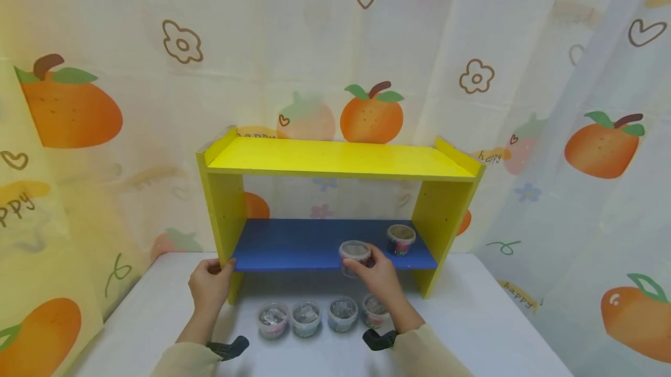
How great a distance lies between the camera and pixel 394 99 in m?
0.580

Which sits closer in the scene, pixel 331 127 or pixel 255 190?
pixel 331 127

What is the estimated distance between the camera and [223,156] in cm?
47.3

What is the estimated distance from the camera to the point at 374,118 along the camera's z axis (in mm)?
611

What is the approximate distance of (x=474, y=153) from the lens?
0.645m

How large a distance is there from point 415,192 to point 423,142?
0.168m

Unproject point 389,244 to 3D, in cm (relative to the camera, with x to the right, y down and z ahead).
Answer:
(12.0, 15.8, 64.2)

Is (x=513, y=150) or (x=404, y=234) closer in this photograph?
(x=404, y=234)

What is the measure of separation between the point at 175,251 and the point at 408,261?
2.277 feet

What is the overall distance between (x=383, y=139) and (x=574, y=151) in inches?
18.98

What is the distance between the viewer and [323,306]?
0.574 m

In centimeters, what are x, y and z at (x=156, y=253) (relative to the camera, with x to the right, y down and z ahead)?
(-54.2, 21.0, 73.8)

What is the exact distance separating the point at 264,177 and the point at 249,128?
14.4 centimetres

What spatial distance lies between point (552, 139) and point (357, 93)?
0.524m

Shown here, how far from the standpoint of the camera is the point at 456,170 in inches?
19.89

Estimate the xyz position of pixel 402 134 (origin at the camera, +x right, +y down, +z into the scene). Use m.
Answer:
(0.152, -0.152, 0.640)

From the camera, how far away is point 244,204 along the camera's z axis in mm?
671

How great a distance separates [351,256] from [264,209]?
1.016 ft

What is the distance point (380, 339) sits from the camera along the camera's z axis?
0.438 m

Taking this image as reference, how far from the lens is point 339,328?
0.565m
